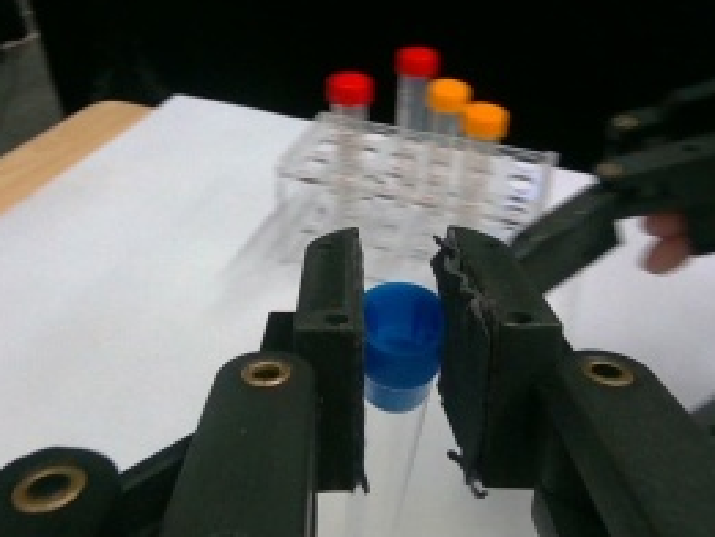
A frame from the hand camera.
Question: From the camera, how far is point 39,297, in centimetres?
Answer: 36.3

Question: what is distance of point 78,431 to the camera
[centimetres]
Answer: 29.1

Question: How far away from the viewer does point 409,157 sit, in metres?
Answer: 0.364

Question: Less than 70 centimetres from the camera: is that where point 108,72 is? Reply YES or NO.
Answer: NO

